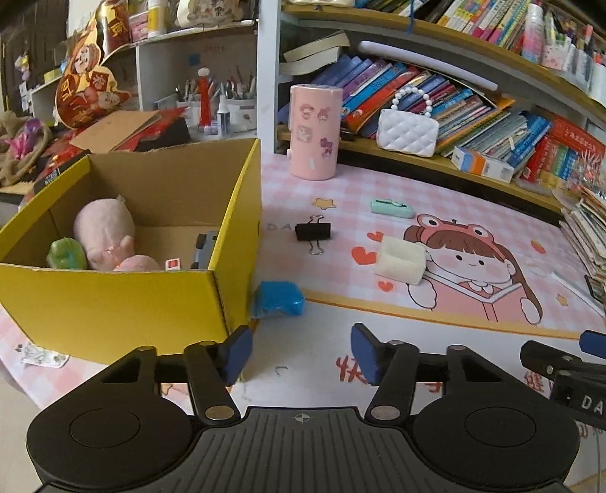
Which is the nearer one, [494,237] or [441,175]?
[494,237]

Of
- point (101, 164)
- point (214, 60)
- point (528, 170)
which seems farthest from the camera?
point (214, 60)

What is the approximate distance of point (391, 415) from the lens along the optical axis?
2.32 inches

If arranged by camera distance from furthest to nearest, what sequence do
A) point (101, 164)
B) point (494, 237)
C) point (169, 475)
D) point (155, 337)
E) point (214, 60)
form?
point (214, 60), point (494, 237), point (101, 164), point (155, 337), point (169, 475)

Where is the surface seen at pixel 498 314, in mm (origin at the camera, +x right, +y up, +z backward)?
(232, -62, -275)

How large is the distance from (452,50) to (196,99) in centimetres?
69.9

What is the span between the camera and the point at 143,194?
32.2cm

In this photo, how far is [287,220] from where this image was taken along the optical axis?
0.387 metres

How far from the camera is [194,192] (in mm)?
328

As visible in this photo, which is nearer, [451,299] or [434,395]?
[434,395]

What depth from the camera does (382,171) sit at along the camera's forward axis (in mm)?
581

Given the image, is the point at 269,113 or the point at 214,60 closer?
the point at 269,113

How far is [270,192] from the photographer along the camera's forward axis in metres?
0.447

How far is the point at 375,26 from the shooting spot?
44.9 centimetres

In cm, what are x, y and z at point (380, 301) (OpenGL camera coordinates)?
(7.9, -4.1, -28.5)

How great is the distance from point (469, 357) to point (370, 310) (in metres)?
0.194

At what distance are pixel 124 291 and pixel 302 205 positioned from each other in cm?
32.1

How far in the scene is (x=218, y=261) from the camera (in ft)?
0.445

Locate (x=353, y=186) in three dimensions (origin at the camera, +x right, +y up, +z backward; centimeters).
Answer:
(8.9, 13.6, -48.8)

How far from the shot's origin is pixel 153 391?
6.5 cm

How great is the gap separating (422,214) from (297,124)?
25.8cm

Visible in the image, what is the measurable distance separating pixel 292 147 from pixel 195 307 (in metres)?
0.407
